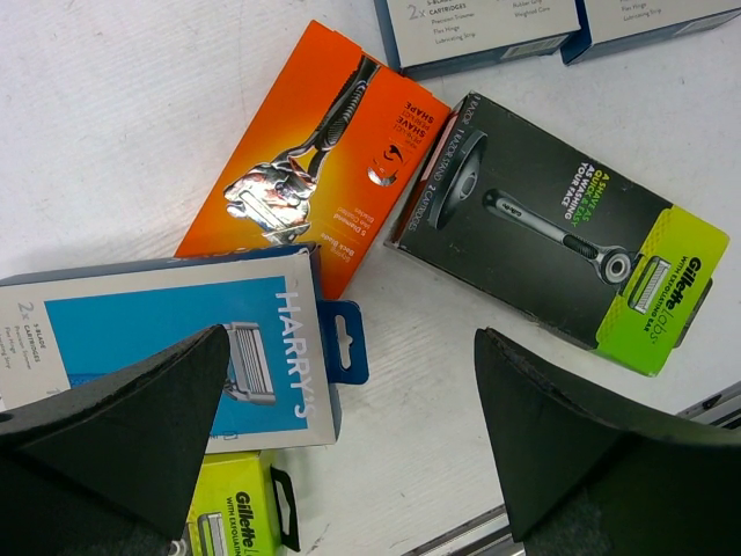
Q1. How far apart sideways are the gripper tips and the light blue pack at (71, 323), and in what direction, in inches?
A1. left by 6.2

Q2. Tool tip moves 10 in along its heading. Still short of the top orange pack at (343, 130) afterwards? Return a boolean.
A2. False

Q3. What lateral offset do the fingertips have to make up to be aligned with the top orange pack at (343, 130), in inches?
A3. left by 0.5

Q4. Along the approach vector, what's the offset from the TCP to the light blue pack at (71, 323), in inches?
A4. 2.2

